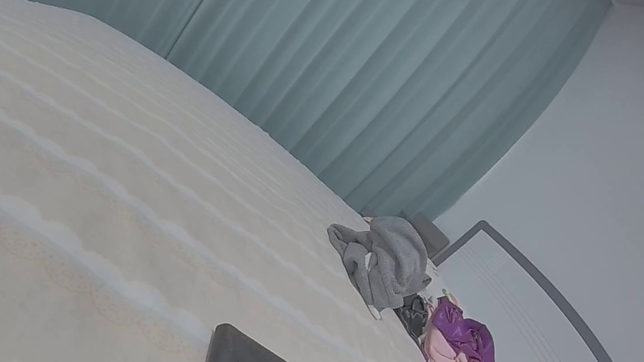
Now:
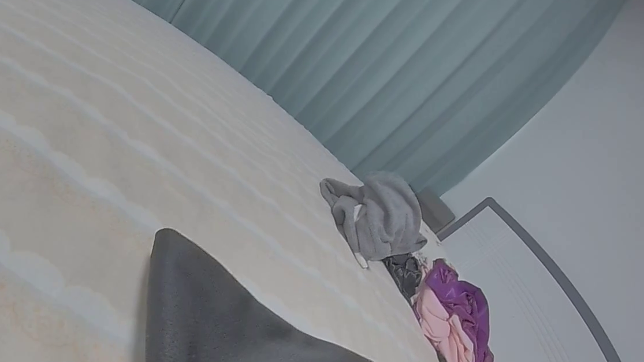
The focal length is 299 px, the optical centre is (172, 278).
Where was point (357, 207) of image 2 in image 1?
[368, 256]
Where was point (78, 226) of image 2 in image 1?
[128, 352]
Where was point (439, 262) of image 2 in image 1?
[444, 300]
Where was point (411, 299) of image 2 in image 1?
[419, 339]
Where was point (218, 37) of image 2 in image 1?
[214, 69]
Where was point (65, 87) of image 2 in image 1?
[85, 157]
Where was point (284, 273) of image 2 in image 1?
[316, 353]
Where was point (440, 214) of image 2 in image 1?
[435, 239]
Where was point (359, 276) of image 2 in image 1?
[375, 330]
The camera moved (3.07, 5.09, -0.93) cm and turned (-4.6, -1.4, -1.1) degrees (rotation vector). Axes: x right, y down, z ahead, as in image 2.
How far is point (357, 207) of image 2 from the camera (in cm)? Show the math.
Match in image 1: (368, 256)
Lens distortion: too large to triangulate
Depth ~ 43.5 cm
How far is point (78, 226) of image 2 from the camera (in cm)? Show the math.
Match in image 1: (128, 352)
Lens distortion: small
With the camera's turn undone = (128, 352) rotated by (4.6, 1.4, 1.1) degrees = (135, 326)
Parallax in y = 326 - 226 = 100 px
Pixels from centre = 326 - 278 = 48 px
Depth = (focal length * move down - pixels from centre * move ahead) / parallax = (299 * 5.09 - 48 * (-0.93)) / 100 = (1521.91 - (-44.64)) / 100 = 1566.55 / 100 = 15.7 cm
